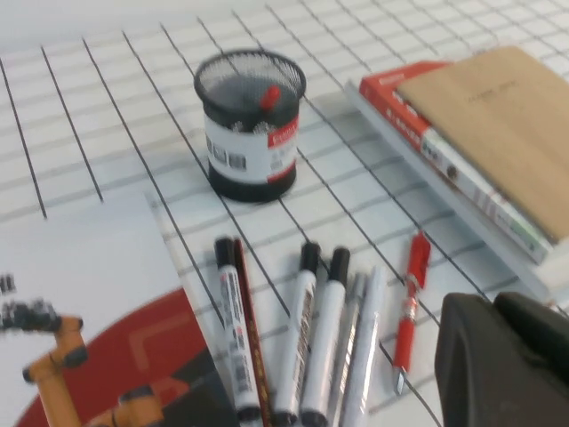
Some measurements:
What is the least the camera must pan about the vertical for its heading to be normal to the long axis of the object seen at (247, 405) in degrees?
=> 79
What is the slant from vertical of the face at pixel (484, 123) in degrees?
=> 86
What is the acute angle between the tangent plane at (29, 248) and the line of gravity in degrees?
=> 90
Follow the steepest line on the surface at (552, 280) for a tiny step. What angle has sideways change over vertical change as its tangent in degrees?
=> 78
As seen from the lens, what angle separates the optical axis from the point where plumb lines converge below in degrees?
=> 43
